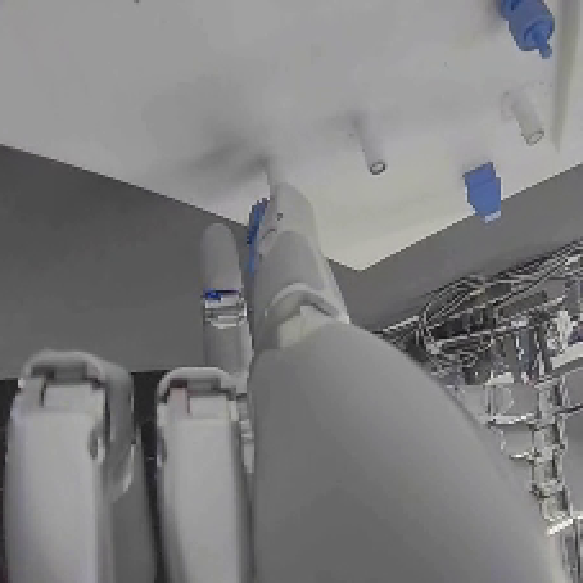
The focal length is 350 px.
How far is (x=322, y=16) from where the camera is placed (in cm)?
8.8

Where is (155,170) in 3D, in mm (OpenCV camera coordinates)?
(-53, -37, 127)

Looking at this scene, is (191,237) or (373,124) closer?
(373,124)

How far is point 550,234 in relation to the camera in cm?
34.9

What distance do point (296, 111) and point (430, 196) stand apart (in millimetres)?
113

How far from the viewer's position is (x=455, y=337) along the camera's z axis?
60.7 centimetres

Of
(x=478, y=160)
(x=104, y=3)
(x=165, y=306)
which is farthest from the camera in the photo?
(x=165, y=306)

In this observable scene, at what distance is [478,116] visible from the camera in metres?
0.136

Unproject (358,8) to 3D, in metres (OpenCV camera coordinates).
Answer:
(0.017, -0.066, 0.088)

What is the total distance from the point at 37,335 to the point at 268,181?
0.687 feet

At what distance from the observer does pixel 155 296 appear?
0.237 m

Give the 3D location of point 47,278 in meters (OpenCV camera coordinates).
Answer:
(-0.138, -0.009, 0.172)

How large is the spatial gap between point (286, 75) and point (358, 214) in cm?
10.4

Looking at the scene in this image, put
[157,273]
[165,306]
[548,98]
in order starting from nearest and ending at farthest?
[548,98] → [157,273] → [165,306]

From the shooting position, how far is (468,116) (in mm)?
136

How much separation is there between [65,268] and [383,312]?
0.415 metres

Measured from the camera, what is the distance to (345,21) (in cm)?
9.1

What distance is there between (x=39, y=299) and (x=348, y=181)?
0.627 ft

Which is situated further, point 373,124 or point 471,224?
point 471,224

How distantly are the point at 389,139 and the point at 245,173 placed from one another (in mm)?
63

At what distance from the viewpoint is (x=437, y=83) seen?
0.117m

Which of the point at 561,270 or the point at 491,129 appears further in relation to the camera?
the point at 561,270

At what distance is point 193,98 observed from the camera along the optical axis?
104 millimetres
